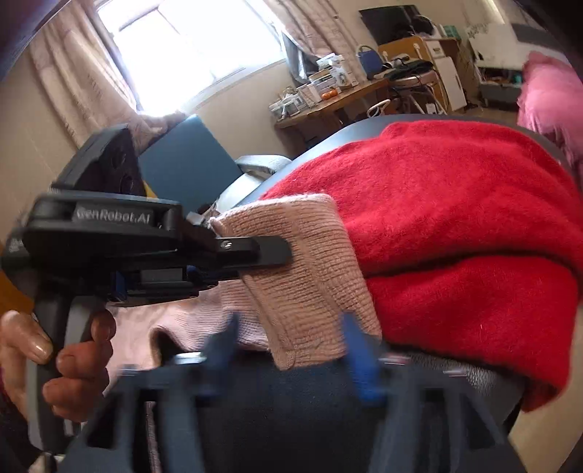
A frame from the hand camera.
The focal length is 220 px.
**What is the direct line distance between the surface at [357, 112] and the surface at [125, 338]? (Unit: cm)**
143.8 cm

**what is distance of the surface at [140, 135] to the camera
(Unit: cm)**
76.8 cm

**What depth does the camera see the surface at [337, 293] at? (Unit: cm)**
12.2 cm

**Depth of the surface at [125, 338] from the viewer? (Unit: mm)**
327 mm

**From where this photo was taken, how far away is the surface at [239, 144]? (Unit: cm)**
131.3 cm

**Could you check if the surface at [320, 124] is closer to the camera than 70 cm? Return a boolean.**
false

